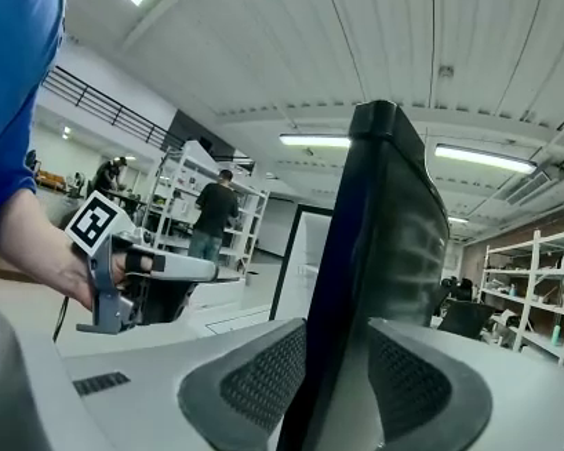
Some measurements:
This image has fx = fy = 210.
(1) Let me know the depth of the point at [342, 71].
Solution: 174.2 centimetres.
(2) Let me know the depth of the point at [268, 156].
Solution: 479.8 centimetres.
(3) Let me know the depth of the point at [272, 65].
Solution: 200.8 centimetres.
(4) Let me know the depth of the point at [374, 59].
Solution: 145.5 centimetres.
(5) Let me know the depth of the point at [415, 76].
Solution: 141.0 centimetres.
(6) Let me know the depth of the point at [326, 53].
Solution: 160.0 centimetres.
